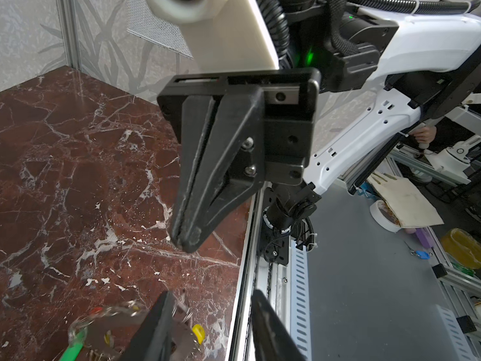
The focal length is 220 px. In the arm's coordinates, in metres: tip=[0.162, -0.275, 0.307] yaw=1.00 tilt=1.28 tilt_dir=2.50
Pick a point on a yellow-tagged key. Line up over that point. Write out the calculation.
Yellow-tagged key: pixel (198, 330)
Where the gripper would land: below the picture
Gap right in the picture ≈ 0.058 m
Gap up in the picture ≈ 0.061 m
Picture right, in the arm's axes = (cos(yaw), sin(yaw)) = (cos(1.00), sin(1.00)) = (0.540, 0.841)
Picture up, in the arm's axes = (-sin(yaw), cos(yaw)) = (-0.841, 0.540)
Move = gap right * picture right + gap up * picture up = 0.058 * (0.540, 0.841) + 0.061 * (-0.841, 0.540) = (-0.020, 0.082) m
New position = tip + move = (0.162, -0.275) + (-0.020, 0.082) = (0.142, -0.193) m
Length of the move = sqrt((-0.020)^2 + 0.082^2) = 0.084 m
Already lined up (within 0.02 m)? 0.084 >= 0.02, so no
